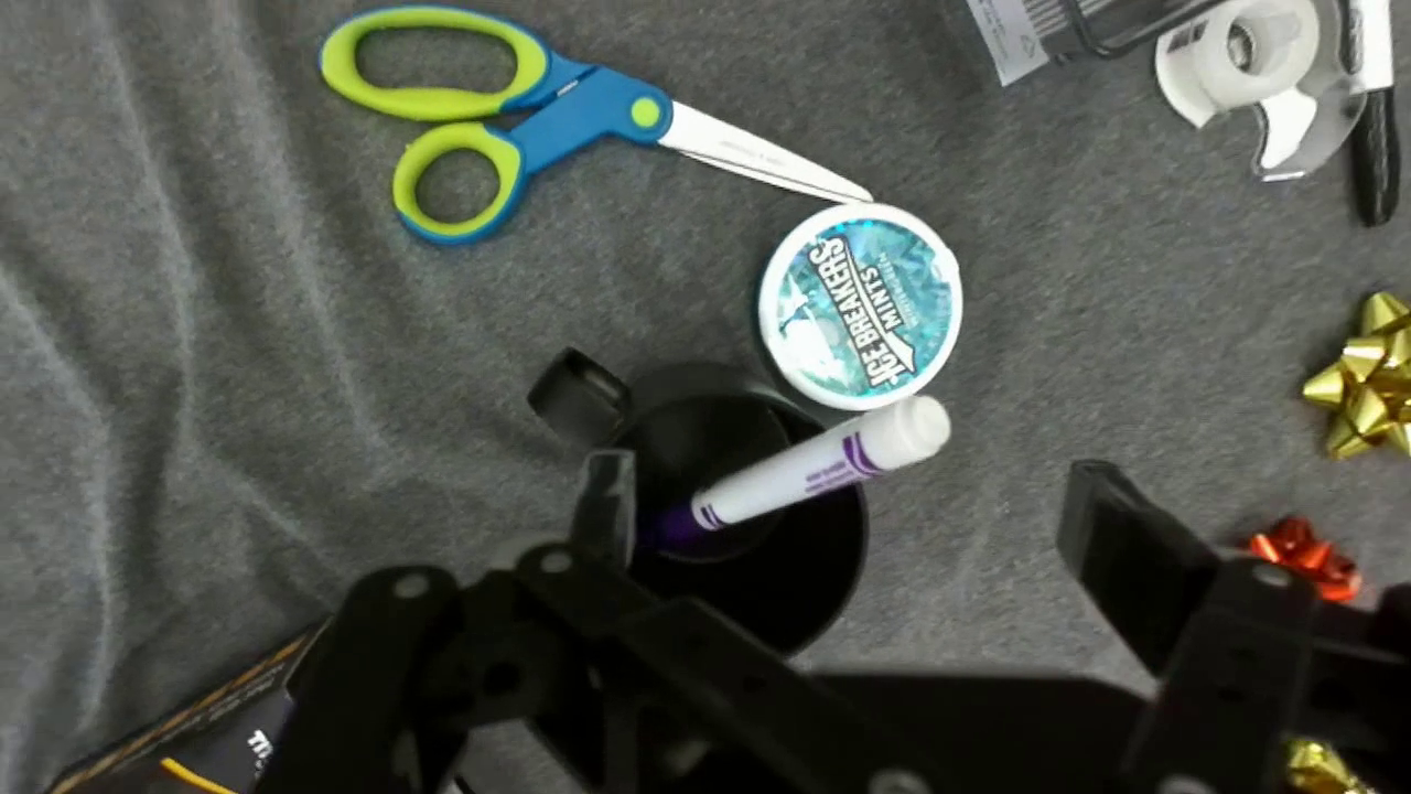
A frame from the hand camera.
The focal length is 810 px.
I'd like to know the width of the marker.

About 0.6 inches across.

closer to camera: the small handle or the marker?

It's the marker.

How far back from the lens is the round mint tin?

12.0 inches or so.

